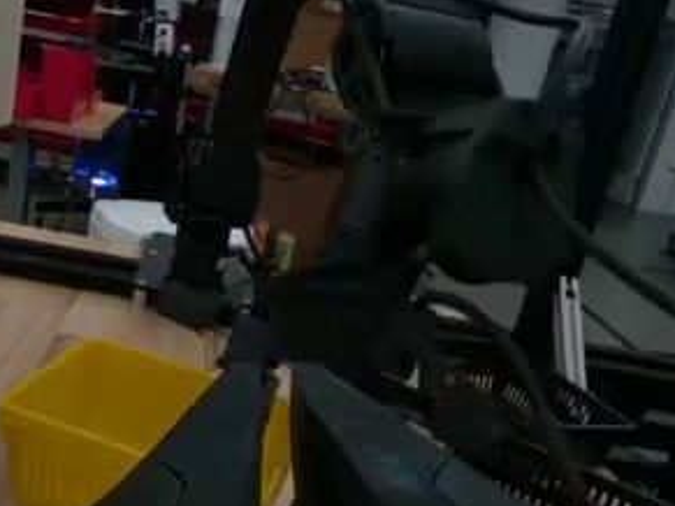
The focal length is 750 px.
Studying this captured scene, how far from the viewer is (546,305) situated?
2.910ft

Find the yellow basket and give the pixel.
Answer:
(133, 428)

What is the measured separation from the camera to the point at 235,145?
0.699 meters

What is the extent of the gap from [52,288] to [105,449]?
431 millimetres

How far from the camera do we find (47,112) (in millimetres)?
2554

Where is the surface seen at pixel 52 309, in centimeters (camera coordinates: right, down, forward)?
(-28.4, 5.6, 71.4)

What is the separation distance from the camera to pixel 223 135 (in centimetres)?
69.2

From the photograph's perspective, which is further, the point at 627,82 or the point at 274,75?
the point at 627,82

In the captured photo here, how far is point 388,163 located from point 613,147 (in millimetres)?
549

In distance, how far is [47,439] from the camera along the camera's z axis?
1.285 feet

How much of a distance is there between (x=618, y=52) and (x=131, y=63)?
9.932 feet

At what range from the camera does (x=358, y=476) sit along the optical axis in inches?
2.97

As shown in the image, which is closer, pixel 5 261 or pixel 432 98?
pixel 432 98

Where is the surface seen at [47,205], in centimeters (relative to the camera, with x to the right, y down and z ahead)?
(-128.4, -21.2, 317.9)

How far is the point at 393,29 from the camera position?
1.326 ft

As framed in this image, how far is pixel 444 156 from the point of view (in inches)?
14.17

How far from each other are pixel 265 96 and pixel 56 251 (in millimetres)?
340

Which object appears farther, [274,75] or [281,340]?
[274,75]
